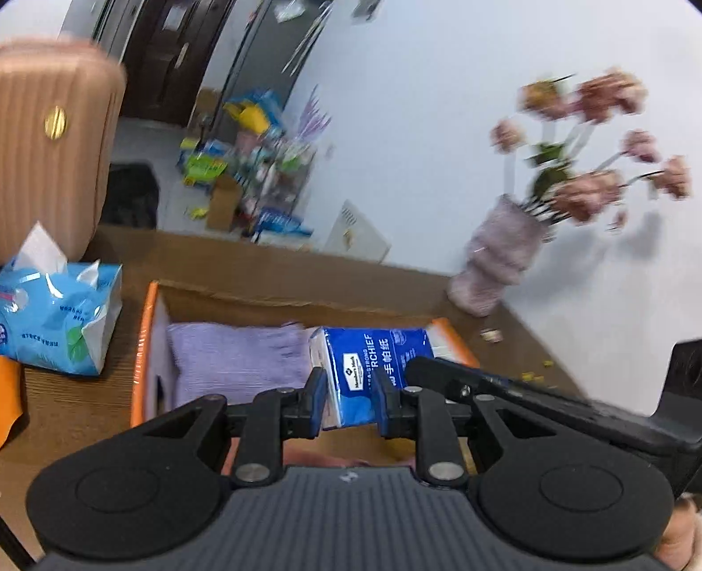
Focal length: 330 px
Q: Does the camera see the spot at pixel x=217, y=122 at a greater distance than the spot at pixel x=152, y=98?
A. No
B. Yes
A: A
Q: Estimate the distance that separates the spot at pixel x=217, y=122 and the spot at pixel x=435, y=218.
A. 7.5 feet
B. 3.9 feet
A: A
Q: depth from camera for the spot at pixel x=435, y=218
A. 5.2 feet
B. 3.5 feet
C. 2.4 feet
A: B
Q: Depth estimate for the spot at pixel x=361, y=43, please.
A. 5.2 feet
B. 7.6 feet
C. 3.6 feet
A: A
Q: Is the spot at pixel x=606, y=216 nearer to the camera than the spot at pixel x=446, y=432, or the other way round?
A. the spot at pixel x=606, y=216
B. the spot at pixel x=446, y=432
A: B
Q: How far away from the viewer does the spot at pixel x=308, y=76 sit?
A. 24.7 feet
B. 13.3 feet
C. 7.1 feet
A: C
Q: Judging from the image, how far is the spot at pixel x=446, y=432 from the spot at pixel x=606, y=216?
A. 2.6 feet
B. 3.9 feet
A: A
